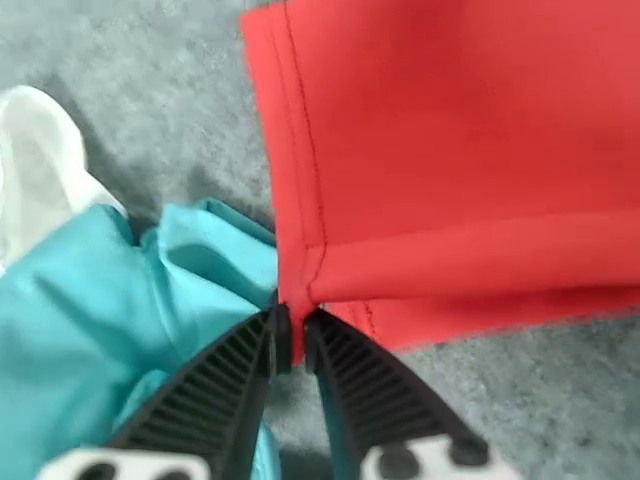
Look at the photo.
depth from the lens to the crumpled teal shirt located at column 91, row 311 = 0.18 metres.
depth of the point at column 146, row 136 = 0.20 metres.
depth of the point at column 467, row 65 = 0.16 metres.
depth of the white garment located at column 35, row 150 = 0.20 metres.
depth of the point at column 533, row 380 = 0.18 metres.
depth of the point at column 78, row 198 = 0.20 metres.
